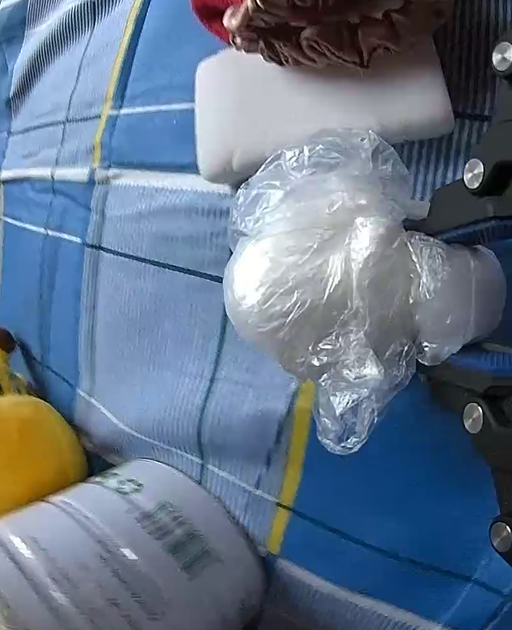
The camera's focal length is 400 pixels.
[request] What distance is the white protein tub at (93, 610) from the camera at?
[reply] The white protein tub at (93, 610) sits about 11.0cm away.
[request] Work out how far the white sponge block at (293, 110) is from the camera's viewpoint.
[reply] Roughly 12.2cm.
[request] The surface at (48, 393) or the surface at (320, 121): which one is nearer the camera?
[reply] It's the surface at (320, 121).
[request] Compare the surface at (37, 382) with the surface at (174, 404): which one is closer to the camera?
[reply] Should be the surface at (174, 404).
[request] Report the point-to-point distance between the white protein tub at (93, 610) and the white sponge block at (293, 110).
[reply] Close to 19.7cm.
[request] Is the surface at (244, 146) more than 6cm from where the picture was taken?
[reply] Yes
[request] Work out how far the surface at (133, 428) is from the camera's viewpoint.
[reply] The camera is 21.2cm from the surface at (133, 428).
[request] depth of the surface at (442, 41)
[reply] 10.4cm from the camera.
